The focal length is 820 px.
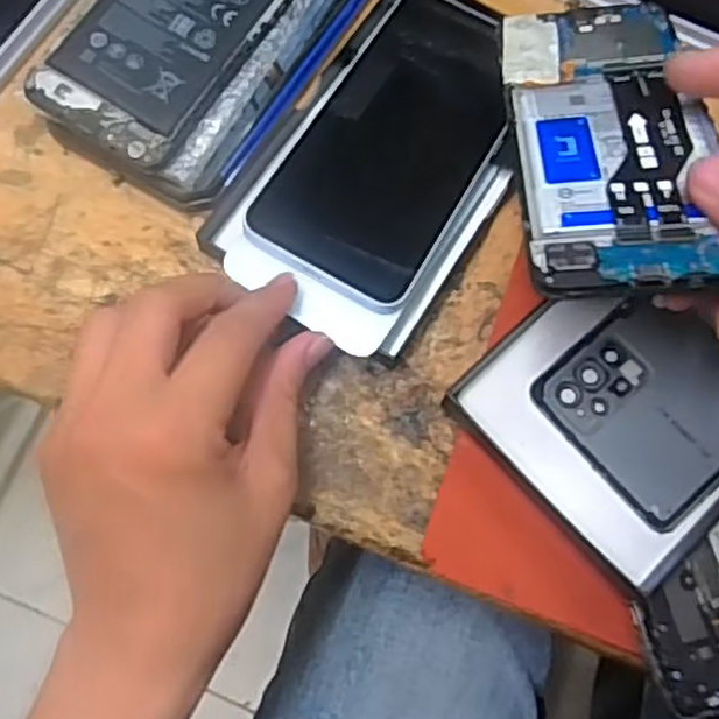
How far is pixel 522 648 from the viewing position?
0.43m

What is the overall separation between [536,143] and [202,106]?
147 mm

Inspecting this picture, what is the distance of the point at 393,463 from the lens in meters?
0.34

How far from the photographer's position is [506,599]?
32.7cm

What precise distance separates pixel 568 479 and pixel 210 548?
0.14 meters

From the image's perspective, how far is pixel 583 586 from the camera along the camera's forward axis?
328 mm

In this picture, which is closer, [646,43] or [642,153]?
[642,153]

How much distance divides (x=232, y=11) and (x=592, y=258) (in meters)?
0.20

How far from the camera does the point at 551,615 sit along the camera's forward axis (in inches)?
12.86

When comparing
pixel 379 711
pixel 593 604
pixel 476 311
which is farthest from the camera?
pixel 379 711

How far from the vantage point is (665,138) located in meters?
0.30

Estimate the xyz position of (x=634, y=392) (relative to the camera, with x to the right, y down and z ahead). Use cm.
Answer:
(11.2, 1.2, 34.0)

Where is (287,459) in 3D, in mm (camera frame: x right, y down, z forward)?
(-27, 36, 308)

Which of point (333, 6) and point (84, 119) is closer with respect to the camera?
point (84, 119)

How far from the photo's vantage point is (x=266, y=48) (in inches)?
14.36

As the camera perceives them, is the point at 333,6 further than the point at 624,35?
Yes

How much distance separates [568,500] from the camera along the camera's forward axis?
0.33 m

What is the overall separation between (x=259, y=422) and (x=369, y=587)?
160 millimetres

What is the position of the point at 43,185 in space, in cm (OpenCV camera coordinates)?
(-14.3, -8.0, 36.6)

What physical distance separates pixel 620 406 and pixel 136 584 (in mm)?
197

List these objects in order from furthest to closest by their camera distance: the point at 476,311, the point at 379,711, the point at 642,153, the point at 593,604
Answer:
the point at 379,711
the point at 476,311
the point at 593,604
the point at 642,153

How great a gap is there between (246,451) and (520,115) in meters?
0.17

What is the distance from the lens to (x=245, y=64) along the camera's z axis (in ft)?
1.18
